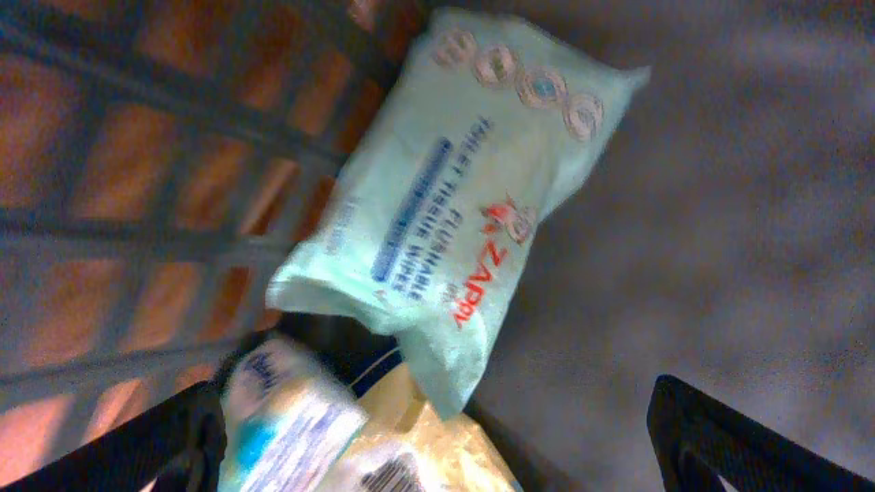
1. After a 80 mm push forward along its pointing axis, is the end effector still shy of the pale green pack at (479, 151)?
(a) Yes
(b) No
b
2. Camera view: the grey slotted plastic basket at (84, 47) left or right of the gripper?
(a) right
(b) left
b
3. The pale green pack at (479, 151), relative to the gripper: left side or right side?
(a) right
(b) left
a
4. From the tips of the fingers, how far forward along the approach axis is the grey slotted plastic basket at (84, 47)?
0.015 m
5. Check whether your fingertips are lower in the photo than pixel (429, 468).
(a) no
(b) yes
a
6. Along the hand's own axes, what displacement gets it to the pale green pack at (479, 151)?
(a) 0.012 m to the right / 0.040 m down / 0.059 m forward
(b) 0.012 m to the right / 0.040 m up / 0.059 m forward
b
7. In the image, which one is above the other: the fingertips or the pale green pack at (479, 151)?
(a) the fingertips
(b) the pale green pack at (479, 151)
b
